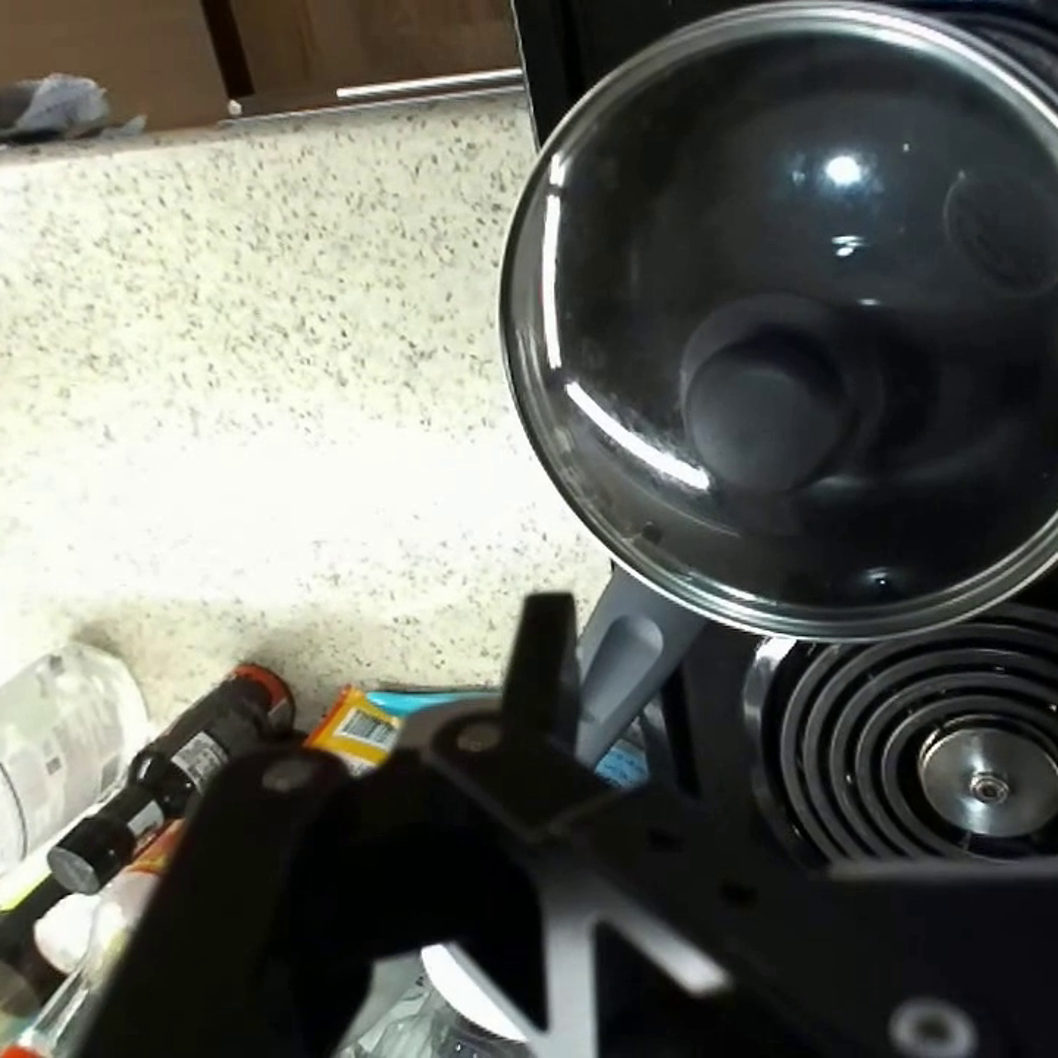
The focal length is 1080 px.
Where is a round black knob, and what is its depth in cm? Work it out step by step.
Pixel: (767, 401)
Endpoints: (693, 445), (843, 384)
Size in the image = sqrt((843 - 693)^2 + (445 - 384)^2) = 162 px
Physical size ≈ 4.3 cm
Depth = focal length * physical size / size in the image = 1080 * 4.3 / 162 = 28.7 cm
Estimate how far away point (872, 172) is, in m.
0.29
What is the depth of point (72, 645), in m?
0.73
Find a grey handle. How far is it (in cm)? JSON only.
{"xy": [638, 637], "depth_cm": 40.6}
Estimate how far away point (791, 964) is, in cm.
7.6
